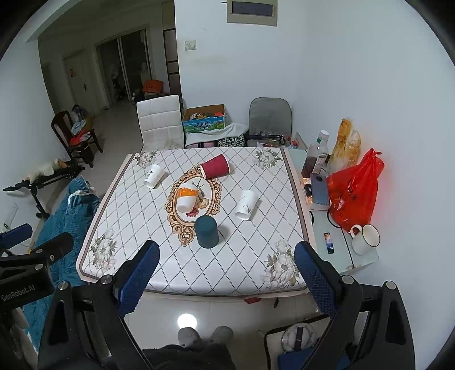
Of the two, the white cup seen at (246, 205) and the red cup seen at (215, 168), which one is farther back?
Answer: red cup
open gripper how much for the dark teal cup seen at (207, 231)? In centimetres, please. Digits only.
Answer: 6.6
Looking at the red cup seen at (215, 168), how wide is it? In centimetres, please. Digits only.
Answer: 10.5
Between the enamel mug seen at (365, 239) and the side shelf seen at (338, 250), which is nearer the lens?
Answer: enamel mug
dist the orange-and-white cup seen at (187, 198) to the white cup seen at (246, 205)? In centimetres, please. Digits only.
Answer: 20.6
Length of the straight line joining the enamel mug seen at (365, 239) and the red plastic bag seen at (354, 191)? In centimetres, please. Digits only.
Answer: 17.6
